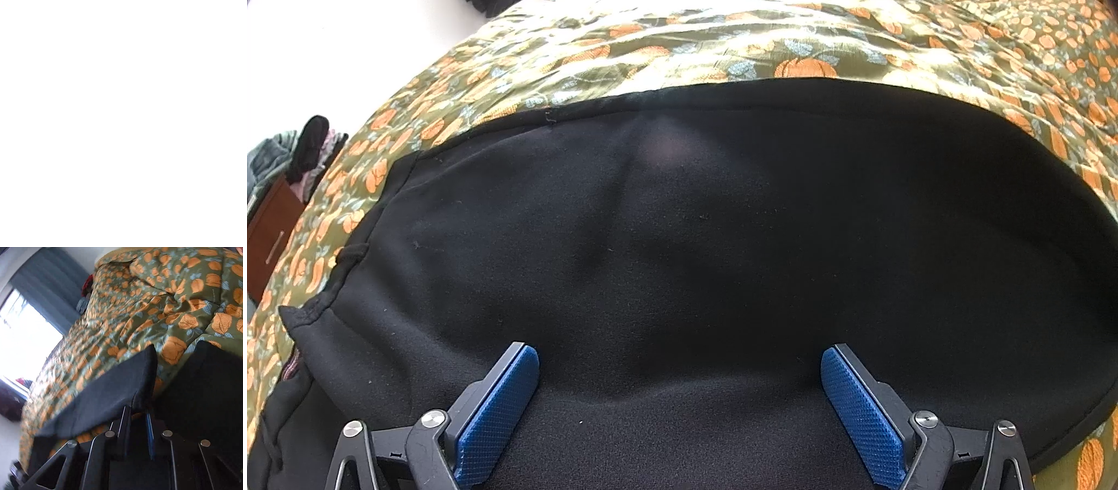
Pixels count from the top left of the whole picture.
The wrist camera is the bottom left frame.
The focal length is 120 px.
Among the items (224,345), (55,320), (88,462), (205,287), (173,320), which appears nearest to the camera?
(88,462)

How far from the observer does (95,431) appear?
0.175m

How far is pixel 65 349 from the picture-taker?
34.84 inches

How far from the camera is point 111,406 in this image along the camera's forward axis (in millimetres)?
169

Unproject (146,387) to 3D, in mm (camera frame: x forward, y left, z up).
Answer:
(125, -26, -20)

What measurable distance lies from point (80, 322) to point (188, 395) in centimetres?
131.6

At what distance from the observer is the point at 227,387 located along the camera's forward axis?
80 mm

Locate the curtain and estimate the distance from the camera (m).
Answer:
[49,294], 1.520 m

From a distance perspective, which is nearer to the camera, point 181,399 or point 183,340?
point 181,399

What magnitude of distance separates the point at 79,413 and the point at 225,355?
0.254m

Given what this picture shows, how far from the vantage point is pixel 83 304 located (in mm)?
1818

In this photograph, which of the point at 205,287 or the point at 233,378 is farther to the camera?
the point at 205,287

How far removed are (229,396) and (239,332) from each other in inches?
3.83

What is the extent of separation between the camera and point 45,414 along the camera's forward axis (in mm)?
447

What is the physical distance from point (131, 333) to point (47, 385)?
679mm

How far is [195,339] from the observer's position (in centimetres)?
16.1

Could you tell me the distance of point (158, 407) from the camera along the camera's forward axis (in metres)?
0.129

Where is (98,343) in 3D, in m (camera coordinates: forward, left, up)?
(0.435, 0.085, 0.090)
